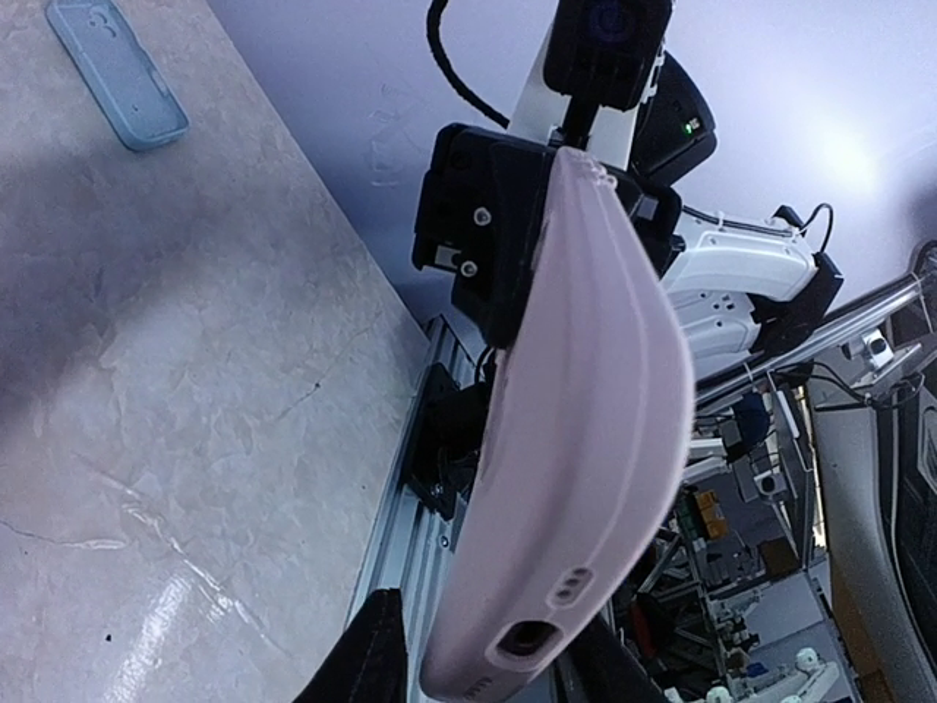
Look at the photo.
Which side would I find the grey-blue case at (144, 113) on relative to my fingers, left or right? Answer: Left.
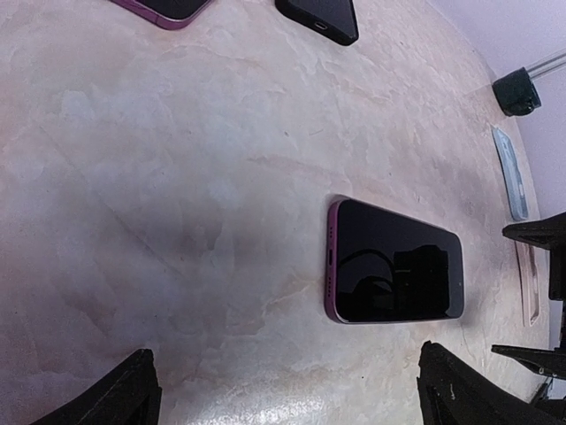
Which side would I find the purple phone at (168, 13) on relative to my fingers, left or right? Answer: Left.
